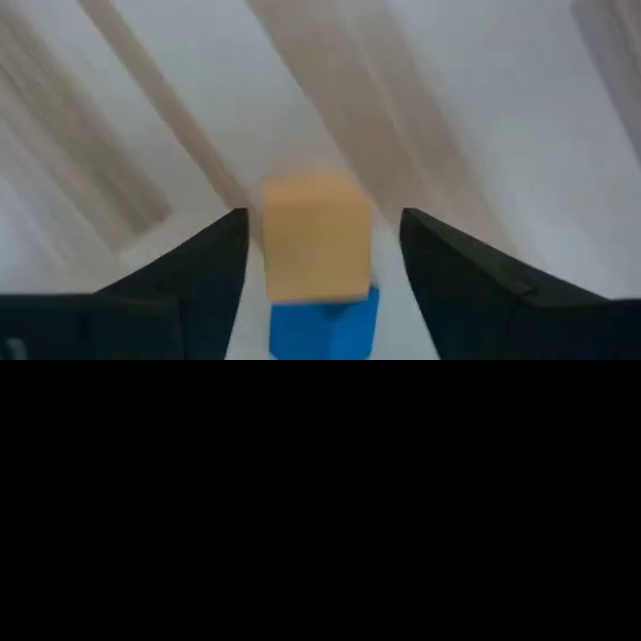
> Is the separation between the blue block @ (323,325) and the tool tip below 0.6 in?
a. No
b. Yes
a
